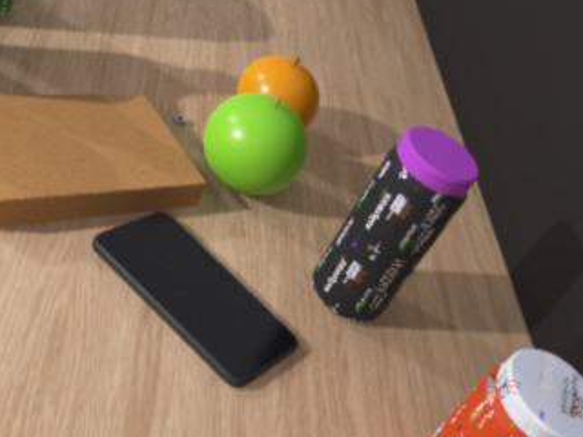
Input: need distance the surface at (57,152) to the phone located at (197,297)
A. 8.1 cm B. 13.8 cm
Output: B.
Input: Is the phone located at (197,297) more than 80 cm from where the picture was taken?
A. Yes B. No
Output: B.
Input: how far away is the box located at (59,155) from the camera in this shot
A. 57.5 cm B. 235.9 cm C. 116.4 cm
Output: A.
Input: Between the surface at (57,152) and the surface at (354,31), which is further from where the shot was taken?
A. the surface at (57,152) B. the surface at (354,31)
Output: B.
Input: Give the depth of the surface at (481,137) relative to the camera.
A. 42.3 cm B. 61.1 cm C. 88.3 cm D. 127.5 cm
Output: C.
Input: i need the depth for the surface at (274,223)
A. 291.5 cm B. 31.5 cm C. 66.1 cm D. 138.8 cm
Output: C.
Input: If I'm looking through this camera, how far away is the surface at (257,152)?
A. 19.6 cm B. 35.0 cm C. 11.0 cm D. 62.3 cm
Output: D.
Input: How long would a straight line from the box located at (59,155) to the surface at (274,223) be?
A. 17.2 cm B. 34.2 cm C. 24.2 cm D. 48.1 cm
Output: A.
